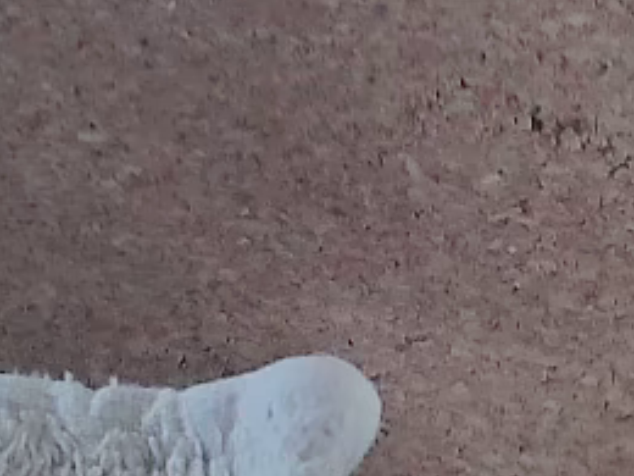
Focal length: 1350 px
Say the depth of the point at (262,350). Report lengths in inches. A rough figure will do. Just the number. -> 6
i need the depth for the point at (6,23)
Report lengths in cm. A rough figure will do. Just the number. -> 16
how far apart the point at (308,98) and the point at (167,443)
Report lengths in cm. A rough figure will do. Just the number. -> 4
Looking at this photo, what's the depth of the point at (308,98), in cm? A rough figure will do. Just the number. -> 15
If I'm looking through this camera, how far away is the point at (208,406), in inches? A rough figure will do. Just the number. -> 6
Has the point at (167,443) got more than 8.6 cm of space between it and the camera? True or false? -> true
